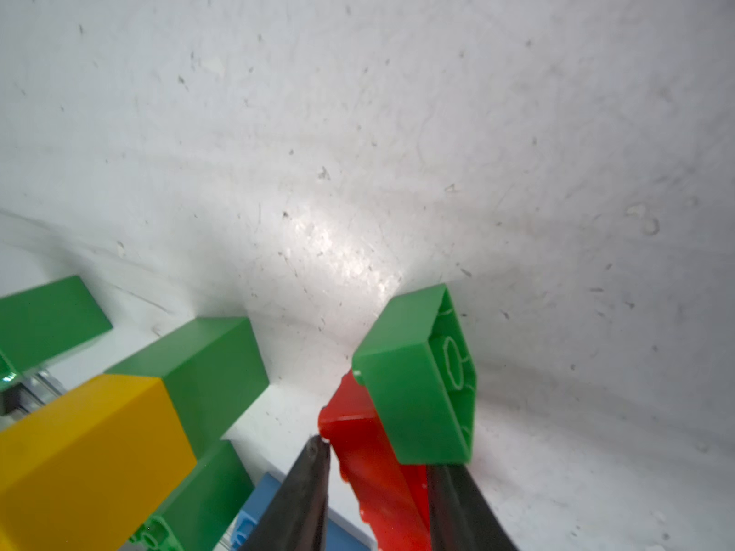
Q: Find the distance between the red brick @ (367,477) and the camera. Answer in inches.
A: 3.4 inches
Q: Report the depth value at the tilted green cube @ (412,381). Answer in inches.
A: 2.7 inches
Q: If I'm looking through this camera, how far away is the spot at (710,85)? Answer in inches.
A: 2.4 inches
